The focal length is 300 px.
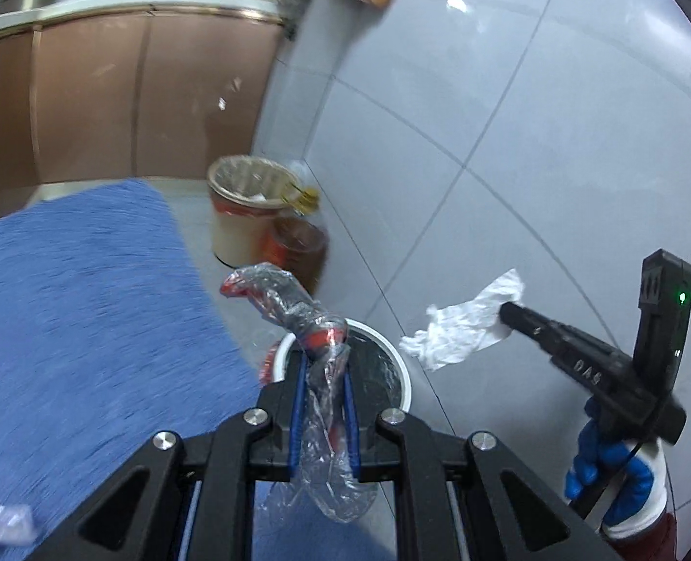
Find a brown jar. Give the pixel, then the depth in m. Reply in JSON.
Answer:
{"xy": [300, 250], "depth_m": 0.741}

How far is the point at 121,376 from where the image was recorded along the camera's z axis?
0.552 feet

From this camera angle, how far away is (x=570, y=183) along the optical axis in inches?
10.59

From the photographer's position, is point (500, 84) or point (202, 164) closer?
point (500, 84)

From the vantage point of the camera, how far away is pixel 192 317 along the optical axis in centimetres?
23.0

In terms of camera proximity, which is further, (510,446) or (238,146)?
(238,146)

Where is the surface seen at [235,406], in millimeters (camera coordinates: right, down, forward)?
(-80, 93, 195)

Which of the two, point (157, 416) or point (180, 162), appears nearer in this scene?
point (157, 416)

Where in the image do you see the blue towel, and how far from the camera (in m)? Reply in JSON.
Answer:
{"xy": [76, 304], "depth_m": 0.182}

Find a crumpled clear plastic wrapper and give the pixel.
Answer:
(300, 322)

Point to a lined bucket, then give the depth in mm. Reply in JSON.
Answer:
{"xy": [251, 201], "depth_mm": 710}

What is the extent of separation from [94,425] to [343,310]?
638 millimetres

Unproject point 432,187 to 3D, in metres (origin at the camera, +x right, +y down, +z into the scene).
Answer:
(0.149, -0.156, 0.474)

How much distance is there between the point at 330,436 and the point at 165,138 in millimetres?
1117

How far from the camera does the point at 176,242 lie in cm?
27.9

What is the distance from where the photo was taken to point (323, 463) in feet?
0.32

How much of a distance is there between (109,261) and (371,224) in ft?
1.67

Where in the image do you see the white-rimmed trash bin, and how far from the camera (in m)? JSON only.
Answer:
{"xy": [404, 371], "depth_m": 0.534}

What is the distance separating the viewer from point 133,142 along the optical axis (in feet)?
2.55

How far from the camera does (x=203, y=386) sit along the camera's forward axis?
0.640 ft

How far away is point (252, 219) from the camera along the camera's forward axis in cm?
75.0

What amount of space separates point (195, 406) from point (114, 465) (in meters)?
0.08
